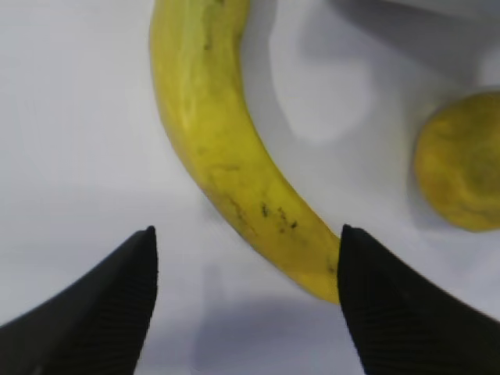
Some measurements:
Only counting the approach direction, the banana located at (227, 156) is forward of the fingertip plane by 4.2 cm.
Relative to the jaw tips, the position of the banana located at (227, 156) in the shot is higher.
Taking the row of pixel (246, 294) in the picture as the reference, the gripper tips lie above it.
